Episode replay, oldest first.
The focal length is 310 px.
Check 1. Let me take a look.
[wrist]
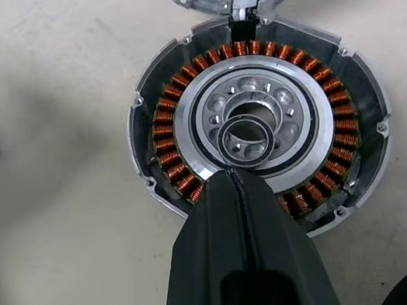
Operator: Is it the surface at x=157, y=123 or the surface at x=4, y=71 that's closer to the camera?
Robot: surface at x=157, y=123
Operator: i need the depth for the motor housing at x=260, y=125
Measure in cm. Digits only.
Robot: 11.3
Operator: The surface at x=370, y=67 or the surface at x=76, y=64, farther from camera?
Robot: surface at x=76, y=64
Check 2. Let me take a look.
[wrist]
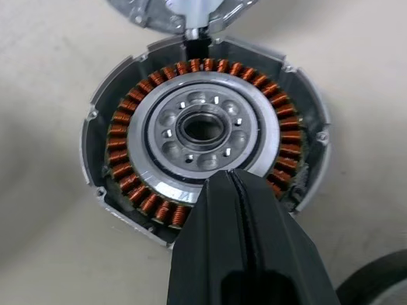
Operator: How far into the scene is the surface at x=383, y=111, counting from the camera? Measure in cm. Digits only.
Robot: 14.8
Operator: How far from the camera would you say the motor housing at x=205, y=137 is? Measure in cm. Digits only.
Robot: 13.0
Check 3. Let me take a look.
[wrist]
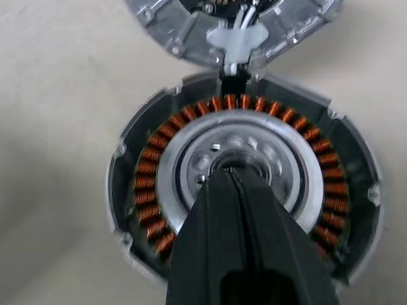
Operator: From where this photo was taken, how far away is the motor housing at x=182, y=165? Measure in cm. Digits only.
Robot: 11.5
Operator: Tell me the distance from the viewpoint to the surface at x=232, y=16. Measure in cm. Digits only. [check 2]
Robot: 13.4
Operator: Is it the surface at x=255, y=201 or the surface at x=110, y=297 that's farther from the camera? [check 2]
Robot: surface at x=110, y=297
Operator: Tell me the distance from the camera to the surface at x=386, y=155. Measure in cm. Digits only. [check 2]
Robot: 13.9
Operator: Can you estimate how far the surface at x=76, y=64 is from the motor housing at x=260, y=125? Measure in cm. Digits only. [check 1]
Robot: 11.1
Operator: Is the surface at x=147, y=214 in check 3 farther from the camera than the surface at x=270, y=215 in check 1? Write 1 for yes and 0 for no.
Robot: 1
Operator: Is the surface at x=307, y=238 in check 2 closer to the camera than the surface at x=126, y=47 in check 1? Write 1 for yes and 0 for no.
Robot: 1
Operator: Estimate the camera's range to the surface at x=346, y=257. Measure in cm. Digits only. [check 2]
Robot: 12.3
